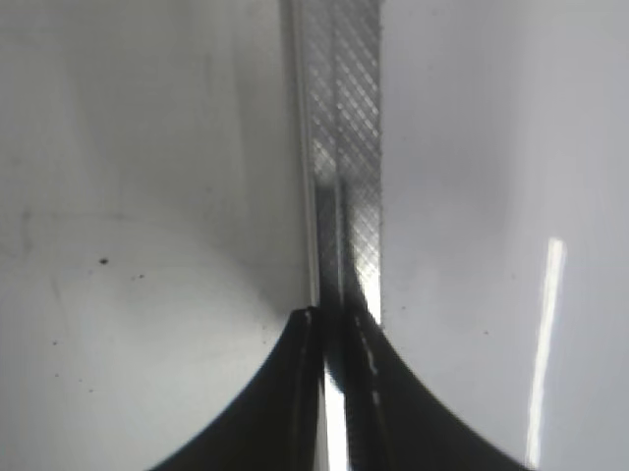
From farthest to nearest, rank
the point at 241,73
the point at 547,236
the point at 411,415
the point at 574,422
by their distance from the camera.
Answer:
the point at 574,422 > the point at 547,236 > the point at 241,73 > the point at 411,415

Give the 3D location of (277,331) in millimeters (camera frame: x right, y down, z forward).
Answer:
(-9, 27, 119)

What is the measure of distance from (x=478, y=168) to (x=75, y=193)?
0.287 feet

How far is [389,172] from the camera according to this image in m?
0.11

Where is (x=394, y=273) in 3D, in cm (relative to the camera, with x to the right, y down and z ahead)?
(1.9, 1.3, 11.5)

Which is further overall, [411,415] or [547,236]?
[547,236]

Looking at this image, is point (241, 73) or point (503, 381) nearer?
point (241, 73)

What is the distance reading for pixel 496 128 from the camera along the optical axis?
10.8 centimetres

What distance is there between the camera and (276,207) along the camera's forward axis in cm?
10.7

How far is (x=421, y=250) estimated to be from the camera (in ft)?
0.38

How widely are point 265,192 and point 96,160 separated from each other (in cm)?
3.5

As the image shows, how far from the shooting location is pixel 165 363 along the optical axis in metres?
0.12

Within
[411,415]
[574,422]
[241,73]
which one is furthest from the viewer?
[574,422]

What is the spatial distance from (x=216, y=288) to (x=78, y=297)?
3.0 cm

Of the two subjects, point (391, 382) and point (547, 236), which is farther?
point (547, 236)

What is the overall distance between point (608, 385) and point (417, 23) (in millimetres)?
118

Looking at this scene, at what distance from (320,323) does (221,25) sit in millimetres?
68

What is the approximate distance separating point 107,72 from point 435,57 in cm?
6.6

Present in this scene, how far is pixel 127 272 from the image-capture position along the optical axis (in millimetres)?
108

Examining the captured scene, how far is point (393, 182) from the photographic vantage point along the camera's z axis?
108 millimetres

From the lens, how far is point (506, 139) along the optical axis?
0.360 ft

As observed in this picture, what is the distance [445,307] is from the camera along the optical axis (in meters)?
0.12

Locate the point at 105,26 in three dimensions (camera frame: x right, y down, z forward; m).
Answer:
(-0.039, -0.036, 0.091)
